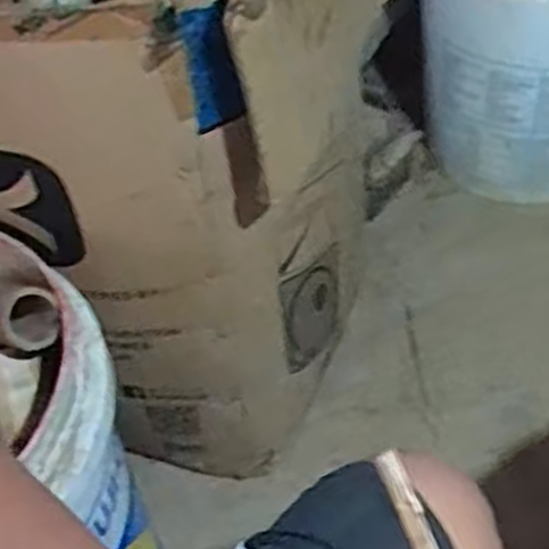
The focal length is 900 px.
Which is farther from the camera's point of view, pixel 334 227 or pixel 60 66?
pixel 334 227

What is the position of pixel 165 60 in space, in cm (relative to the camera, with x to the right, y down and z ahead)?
(-8.8, -17.4, 74.9)

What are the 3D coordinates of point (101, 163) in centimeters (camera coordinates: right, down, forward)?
(-15.3, -9.9, 81.7)

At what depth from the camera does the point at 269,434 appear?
1192 mm

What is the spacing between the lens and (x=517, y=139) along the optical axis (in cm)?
139.9

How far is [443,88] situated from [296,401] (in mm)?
578

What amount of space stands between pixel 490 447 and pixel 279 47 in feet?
2.285

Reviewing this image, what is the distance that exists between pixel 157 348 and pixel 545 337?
1.969ft

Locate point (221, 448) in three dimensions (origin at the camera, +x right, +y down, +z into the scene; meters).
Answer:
(-0.068, 0.226, 1.172)

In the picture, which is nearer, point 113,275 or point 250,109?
point 250,109

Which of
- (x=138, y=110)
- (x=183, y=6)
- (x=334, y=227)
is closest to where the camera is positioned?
(x=183, y=6)

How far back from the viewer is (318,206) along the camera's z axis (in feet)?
3.347

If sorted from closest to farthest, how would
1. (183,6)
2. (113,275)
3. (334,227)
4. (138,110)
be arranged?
(183,6) → (138,110) → (113,275) → (334,227)

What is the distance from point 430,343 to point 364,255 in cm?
17.2

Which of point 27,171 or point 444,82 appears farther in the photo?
point 444,82

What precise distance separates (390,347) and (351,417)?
5.68 inches

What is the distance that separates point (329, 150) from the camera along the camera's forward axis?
1.009 m

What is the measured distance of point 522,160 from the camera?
4.662 feet

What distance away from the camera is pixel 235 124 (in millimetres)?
820

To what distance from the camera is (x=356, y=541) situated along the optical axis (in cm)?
57.5

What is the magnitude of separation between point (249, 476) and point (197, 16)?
2.262 feet

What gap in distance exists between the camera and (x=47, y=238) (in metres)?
0.893

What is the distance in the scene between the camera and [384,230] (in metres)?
1.457
